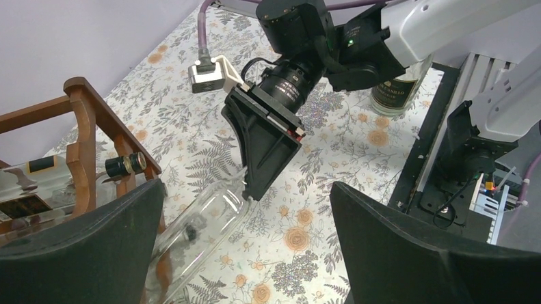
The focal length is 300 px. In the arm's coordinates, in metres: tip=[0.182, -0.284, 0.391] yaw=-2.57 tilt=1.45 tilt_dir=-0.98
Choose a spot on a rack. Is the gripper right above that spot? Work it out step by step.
Rack: at (87, 126)
Spot straight below the gripper: (281, 290)
Offset right in the picture: about -0.234 m
Offset up in the picture: about 0.167 m
Picture right, in the arm's axes = (cos(yaw), sin(yaw)) = (cos(-2.57), sin(-2.57)) = (-0.841, -0.541)
Picture up, in the arm's axes = (-sin(yaw), cos(yaw)) = (0.541, -0.841)
Move = offset right * picture right + offset up * picture up = -0.234 * (-0.841, -0.541) + 0.167 * (0.541, -0.841) = (0.287, -0.014) m
Goal = tip + move = (0.182, -0.284) + (0.287, -0.014) = (0.469, -0.298) m
Length of the move = sqrt(0.287^2 + (-0.014)^2) = 0.287 m
Lined up (within 0.02 m)? 0.287 >= 0.02, so no
